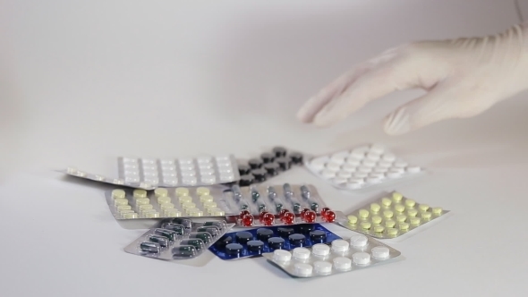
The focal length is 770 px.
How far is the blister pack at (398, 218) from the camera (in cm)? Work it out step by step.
Edges: (335, 223), (448, 211)
Physical span: about 11.4 cm
Span in the image = sqrt((448 - 335)^2 + (223 - 211)^2) = 114 px
Distance from the camera = focal length * physical span / span in the image = 770 * 11.4 / 114 = 77.0 cm
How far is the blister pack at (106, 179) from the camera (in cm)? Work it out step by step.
Edges: (59, 169), (154, 189)
Physical span: about 10.2 cm
Span in the image = sqrt((154 - 59)^2 + (189 - 169)^2) = 97 px
Distance from the camera = focal length * physical span / span in the image = 770 * 10.2 / 97 = 81.0 cm
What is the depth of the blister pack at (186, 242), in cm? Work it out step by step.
Edges: (124, 250), (234, 224)
Physical span: about 10.3 cm
Span in the image = sqrt((234 - 124)^2 + (250 - 224)^2) = 113 px
Distance from the camera = focal length * physical span / span in the image = 770 * 10.3 / 113 = 70.2 cm
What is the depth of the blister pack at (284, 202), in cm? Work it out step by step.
Edges: (225, 219), (336, 212)
Physical span: about 11.3 cm
Span in the image = sqrt((336 - 225)^2 + (219 - 212)^2) = 111 px
Distance from the camera = focal length * physical span / span in the image = 770 * 11.3 / 111 = 78.4 cm
